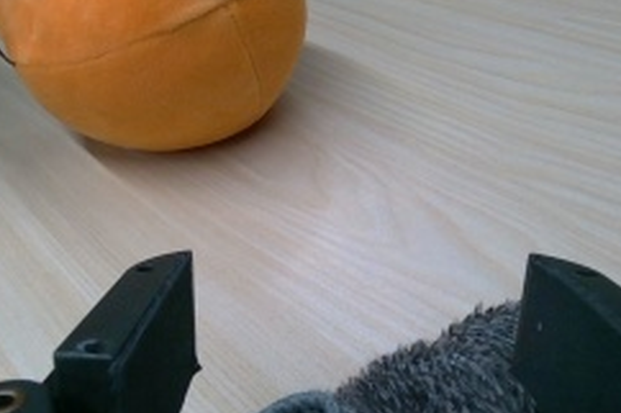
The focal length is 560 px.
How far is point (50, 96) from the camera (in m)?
0.227
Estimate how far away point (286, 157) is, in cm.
25.2
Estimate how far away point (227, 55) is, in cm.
21.2
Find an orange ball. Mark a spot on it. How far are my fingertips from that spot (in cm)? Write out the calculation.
Where the fingertips would meet: at (346, 281), depth ≈ 11.2 cm
Orange ball: at (150, 29), depth ≈ 20.0 cm
Ahead = object depth − fingertip depth = 20.0 − 11.2 = 8.8 cm
Right of the fingertips ≈ -6.4 cm
Down from the fingertips ≈ -8.6 cm
Distance = √(ahead² + right² + down²) = √(8.8² + (-6.4)² + (-8.6)²) = 13.9 cm
